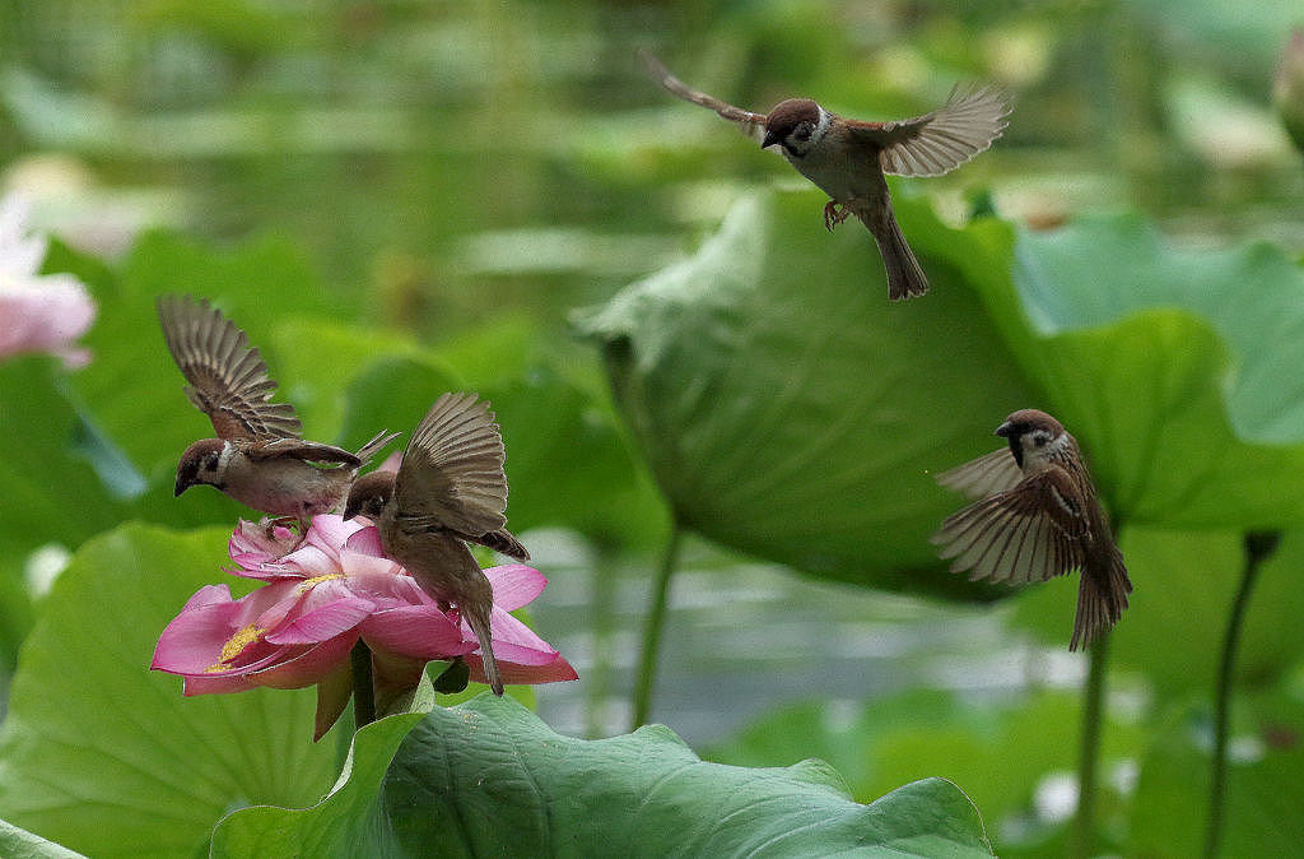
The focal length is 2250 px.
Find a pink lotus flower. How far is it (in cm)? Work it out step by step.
Pixel: (341, 616)
Endpoints: (173, 621), (568, 663)
Apparent span = sqrt((568 - 173)^2 + (663 - 621)^2) = 397 px
Real span ≈ 20.4 cm
Depth = focal length * real span / apparent span = 2250 * 20.4 / 397 = 115.6 cm
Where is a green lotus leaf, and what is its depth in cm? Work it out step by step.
Pixel: (594, 799)
Endpoints: (233, 815), (979, 820)
Apparent span = sqrt((979 - 233)^2 + (820 - 815)^2) = 746 px
Real span ≈ 41.2 cm
Depth = focal length * real span / apparent span = 2250 * 41.2 / 746 = 124.3 cm
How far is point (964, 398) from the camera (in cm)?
173.2
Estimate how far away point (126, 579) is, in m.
1.519
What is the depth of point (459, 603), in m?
1.103
